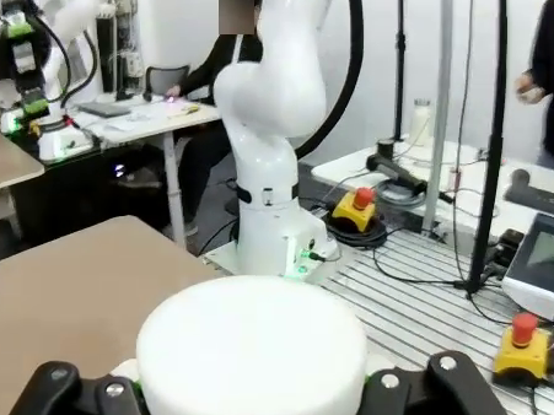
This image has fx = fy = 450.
Between the spot at [485, 70] and the spot at [354, 236], the one more in the foreground is the spot at [354, 236].
Measured from the camera, the spot at [253, 68] is 71.6 cm away.
Between the spot at [290, 134] and the spot at [461, 267], the one that lies farther from the camera is the spot at [461, 267].
Between the spot at [26, 332] and the spot at [129, 131], the one lying at greater depth is the spot at [129, 131].
The segment joining the spot at [485, 70] and the spot at [290, 134] has a length of 191.3 cm.
